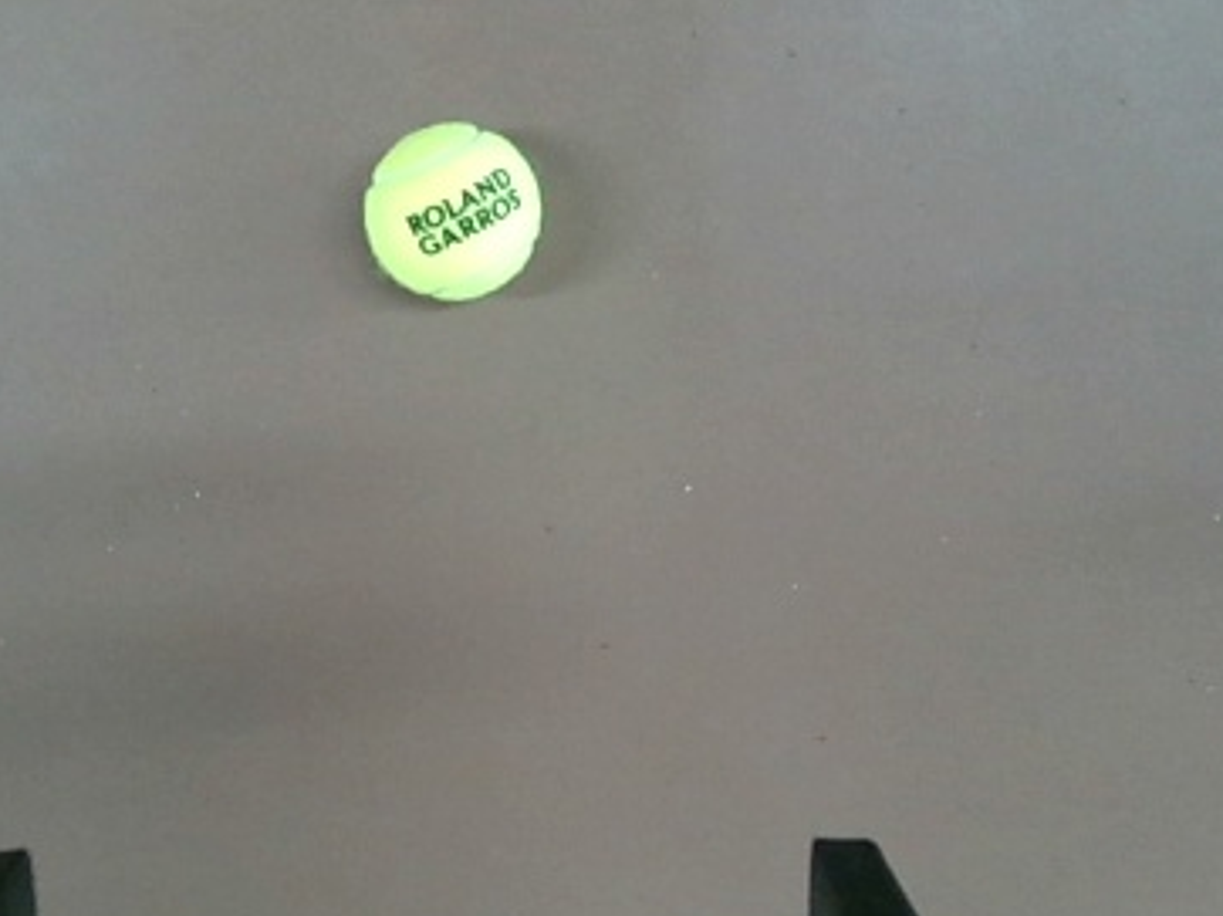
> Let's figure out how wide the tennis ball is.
6.5 centimeters
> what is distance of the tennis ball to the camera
48.3 centimeters
